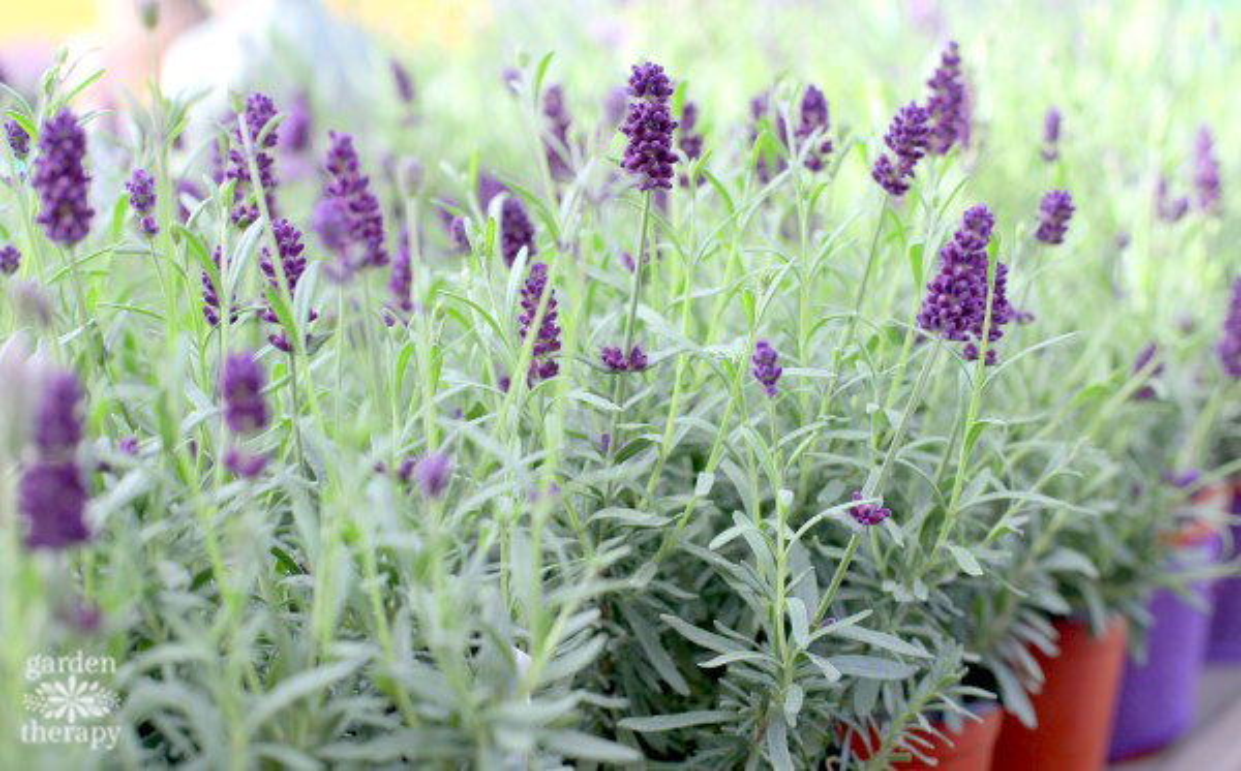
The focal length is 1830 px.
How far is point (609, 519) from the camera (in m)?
0.561
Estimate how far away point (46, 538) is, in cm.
40.4
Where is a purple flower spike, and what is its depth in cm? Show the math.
Position in the image: (966, 288)
Opposite edges: (966, 358), (971, 207)
Size in pixels = √((971 − 966)² + (358 − 207)²) = 151 px
Actual size ≈ 4.3 cm
Distance from the camera = focal length × actual size / size in pixels = 1830 × 4.3 / 151 = 52.1 cm
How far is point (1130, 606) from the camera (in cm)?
76.0
